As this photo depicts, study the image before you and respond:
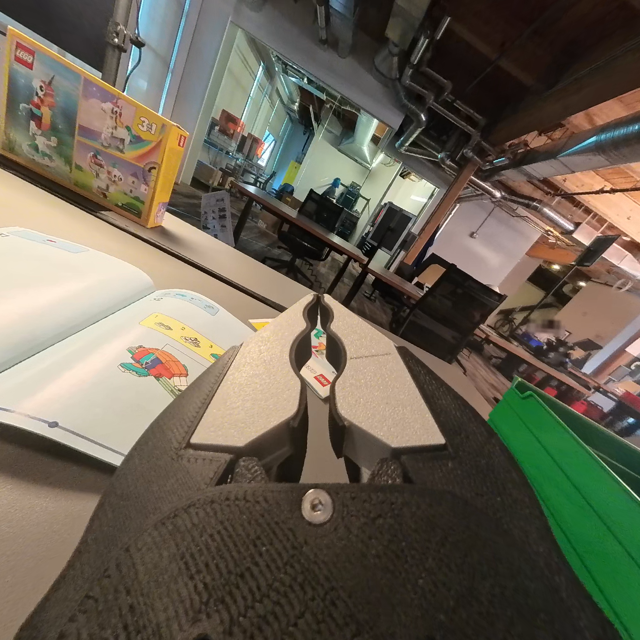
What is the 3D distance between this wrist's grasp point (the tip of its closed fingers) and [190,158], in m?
5.650

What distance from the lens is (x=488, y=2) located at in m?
2.763

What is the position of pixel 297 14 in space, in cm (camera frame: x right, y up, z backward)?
(-31.3, 431.8, -379.5)

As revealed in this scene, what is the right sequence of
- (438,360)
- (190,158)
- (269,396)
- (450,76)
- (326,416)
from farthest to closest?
(190,158)
(450,76)
(438,360)
(326,416)
(269,396)

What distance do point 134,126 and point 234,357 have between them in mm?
411

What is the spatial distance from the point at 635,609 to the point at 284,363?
21.6 centimetres

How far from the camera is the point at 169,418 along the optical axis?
7.1 cm

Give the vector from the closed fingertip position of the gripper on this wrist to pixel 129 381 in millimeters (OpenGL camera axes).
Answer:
(-111, -49, -4)

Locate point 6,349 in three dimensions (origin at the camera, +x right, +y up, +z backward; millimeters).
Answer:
(-168, -16, -144)

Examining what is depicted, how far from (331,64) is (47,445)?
17.843ft

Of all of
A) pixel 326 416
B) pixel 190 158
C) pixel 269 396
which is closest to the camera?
pixel 269 396

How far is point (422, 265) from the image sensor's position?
7.952 ft

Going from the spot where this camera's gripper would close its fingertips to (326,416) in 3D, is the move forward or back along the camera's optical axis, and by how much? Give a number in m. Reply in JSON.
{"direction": "forward", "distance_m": 0.086}

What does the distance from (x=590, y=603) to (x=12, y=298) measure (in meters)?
0.267

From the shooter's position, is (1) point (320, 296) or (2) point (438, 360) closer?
(1) point (320, 296)

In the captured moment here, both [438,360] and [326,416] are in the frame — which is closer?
[326,416]

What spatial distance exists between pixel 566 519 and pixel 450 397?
0.196 meters

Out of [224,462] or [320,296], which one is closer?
[224,462]

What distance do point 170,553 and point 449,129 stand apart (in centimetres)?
600.3

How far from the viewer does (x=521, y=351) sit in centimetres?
244.2

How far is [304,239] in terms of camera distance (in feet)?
9.548

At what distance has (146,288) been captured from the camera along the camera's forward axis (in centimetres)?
25.3

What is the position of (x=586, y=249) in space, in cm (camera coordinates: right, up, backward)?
(246.7, 65.2, -248.2)

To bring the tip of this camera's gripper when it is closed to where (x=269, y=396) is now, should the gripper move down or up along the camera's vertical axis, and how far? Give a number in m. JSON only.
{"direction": "down", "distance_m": 0.036}

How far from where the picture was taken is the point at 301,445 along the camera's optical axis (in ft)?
0.643

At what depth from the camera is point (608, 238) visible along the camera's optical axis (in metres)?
2.353

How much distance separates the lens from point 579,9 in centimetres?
241.8
